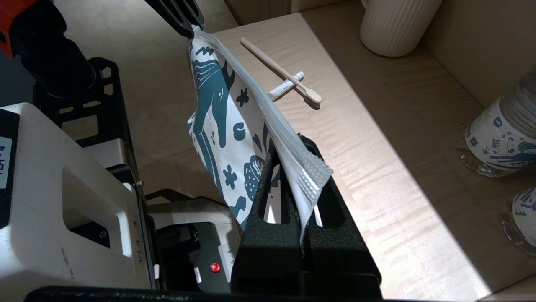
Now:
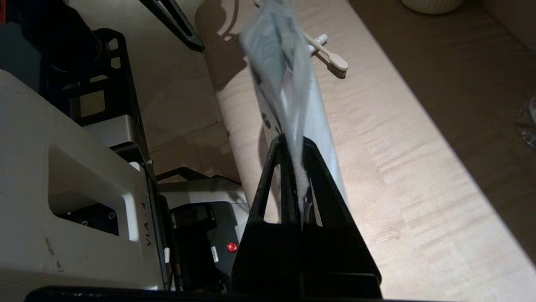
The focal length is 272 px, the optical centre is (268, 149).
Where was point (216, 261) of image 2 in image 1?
[199, 281]
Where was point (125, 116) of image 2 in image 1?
[118, 140]
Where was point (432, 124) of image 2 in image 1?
[392, 149]
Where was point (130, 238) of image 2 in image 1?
[124, 254]
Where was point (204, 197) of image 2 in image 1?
[187, 218]
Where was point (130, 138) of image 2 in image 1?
[122, 160]
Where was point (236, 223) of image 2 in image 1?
[219, 243]
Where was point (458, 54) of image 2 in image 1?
[411, 91]
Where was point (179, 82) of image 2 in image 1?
[162, 106]
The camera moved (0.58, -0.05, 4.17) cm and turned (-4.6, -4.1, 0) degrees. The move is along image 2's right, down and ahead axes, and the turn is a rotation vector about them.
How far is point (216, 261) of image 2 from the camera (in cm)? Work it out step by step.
In image 1: (199, 281)
Lens distortion: small
Corrected for the turn = (199, 281) rotated by (4.6, 4.1, 0) degrees = (221, 253)
Disparity in y = 253 - 261 = -8 px, too small to triangulate
Depth ~ 71.5 cm
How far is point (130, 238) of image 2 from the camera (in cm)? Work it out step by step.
In image 1: (124, 254)
Lens distortion: small
Corrected for the turn = (124, 254) rotated by (4.6, 4.1, 0) degrees = (151, 227)
Disparity in x = 151 - 130 = 21 px
Pixels from centre = 151 - 268 = -117 px
Depth = (focal length * move right - pixels from centre * move ahead) / disparity = (272 * 0.58 - (-117) * 4.17) / 21 = (157.76 - (-487.89)) / 21 = 645.65 / 21 = 30.7 cm
